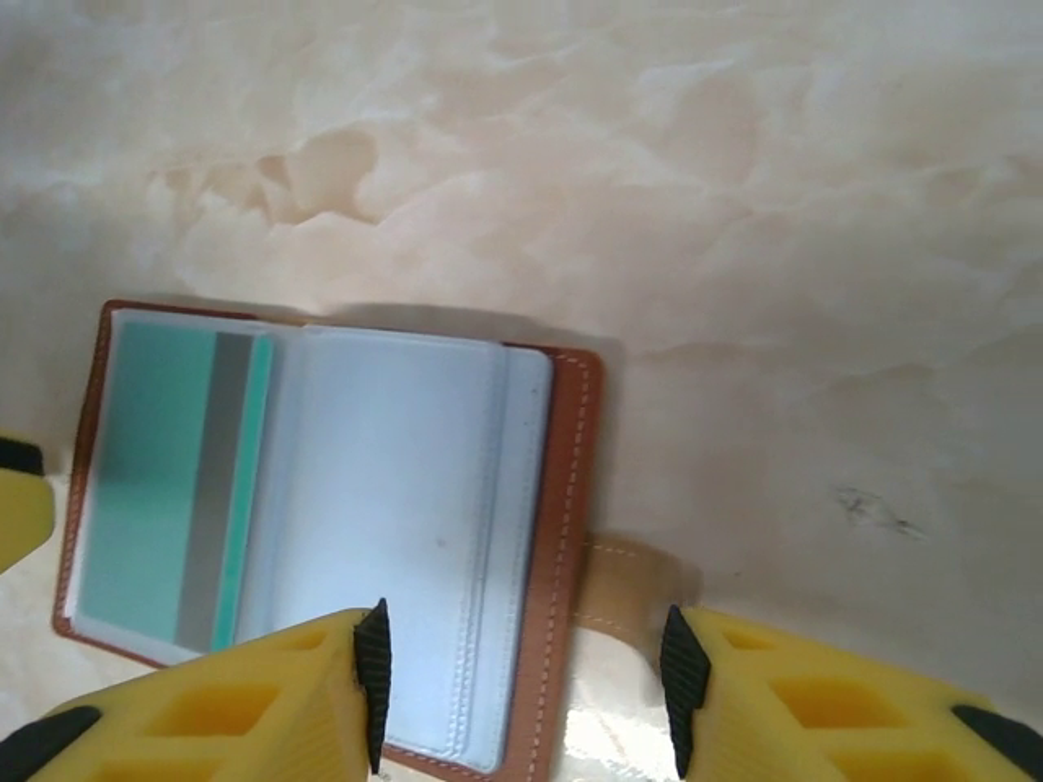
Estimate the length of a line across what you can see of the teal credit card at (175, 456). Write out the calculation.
Actual size ≈ 8.6 cm
Endpoints: (151, 636), (194, 327)
Size in the image = √((194 - 151)² + (636 - 327)²) = 312 px
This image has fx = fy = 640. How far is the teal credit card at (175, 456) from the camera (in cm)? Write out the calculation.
Distance = focal length × actual size / size in the image = 640 × 8.6 / 312 = 17.6 cm
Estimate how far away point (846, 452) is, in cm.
13.1
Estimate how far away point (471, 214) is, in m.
0.162
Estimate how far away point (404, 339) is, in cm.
15.5
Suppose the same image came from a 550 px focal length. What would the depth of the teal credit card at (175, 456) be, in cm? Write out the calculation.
Distance = focal length × actual size / size in the image = 550 × 8.6 / 312 = 15.2 cm
